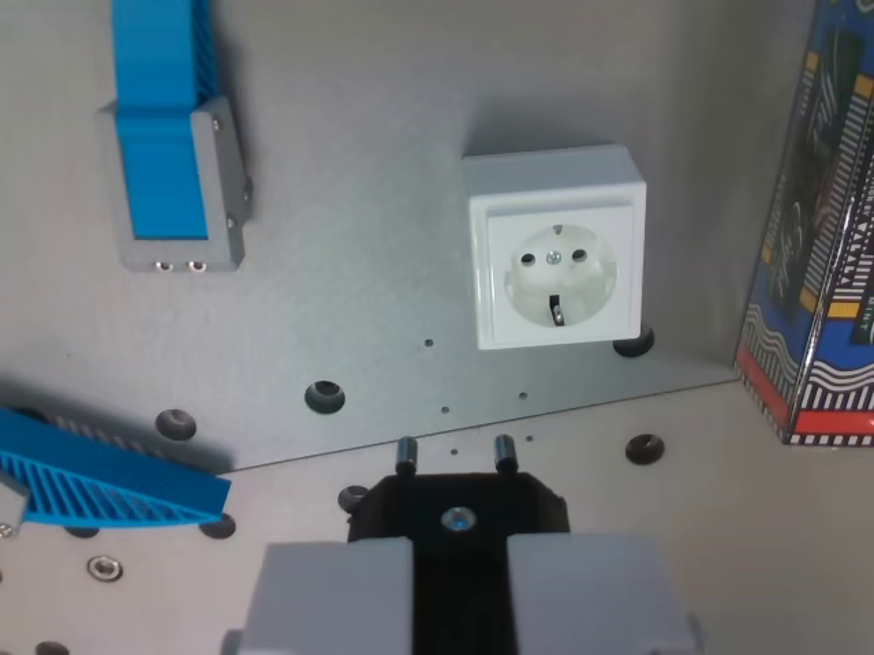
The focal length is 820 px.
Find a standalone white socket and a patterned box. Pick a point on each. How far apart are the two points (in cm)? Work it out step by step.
Standalone white socket: pixel (560, 214), depth ≈ 28.1 cm
Patterned box: pixel (806, 354), depth ≈ 30.1 cm
Offset across the image ≈ 10.3 cm
Depth offset = 30.1 − 28.1 = 2.0 cm
Total distance = √(offset across the image² + depth offset²) = √(10.3² + 2.0²) = 10.5 cm
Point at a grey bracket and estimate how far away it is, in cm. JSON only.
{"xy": [14, 494], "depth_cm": 35.2}
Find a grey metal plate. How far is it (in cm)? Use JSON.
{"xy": [362, 101], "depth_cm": 31.3}
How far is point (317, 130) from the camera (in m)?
0.318
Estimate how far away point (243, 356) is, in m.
0.366
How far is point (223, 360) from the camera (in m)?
0.367
